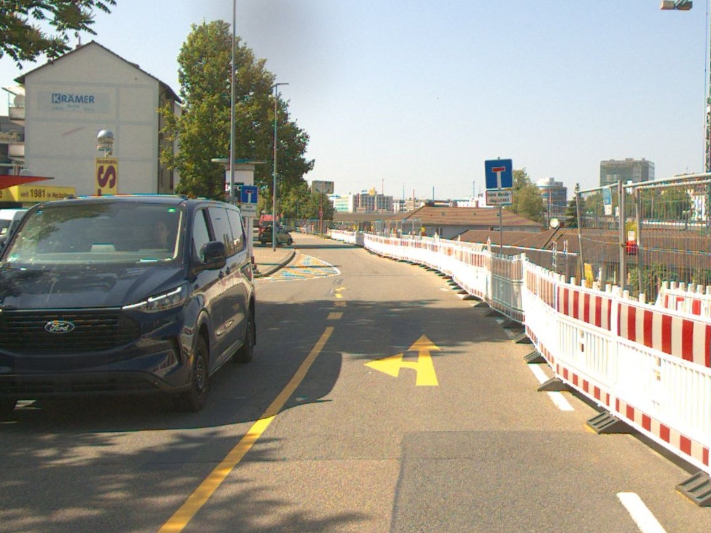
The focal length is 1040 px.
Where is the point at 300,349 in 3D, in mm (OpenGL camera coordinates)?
(-738, -1071, -14248)

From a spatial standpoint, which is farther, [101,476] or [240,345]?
[240,345]

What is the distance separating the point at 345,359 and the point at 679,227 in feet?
17.8

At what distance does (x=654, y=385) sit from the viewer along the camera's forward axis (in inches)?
292

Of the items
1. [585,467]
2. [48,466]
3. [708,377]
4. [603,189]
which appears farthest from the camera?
[603,189]

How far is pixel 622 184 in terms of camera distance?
34.3ft

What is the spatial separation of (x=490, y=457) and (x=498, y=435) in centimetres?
79

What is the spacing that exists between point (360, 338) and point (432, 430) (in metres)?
7.01

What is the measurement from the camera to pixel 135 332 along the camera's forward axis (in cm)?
901

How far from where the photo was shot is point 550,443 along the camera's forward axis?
25.4 ft

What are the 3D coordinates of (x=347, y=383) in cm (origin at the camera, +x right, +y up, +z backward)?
(-7, -119, -1115)

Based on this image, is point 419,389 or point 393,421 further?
point 419,389

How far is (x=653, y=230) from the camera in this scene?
9781mm

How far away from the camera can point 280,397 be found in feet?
33.6

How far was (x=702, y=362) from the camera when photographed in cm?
642

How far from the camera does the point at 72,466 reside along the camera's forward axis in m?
7.56

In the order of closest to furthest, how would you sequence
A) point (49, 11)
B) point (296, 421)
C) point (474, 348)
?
point (296, 421), point (474, 348), point (49, 11)

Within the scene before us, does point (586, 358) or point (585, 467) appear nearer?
point (585, 467)

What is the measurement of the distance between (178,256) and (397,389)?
2.50 metres

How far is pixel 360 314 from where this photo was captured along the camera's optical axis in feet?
63.3

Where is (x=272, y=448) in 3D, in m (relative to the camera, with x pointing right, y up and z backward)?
(-0.60, -1.28, -7.82)

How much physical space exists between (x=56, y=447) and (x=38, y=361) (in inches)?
38.8

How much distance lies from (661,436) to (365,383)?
433 centimetres
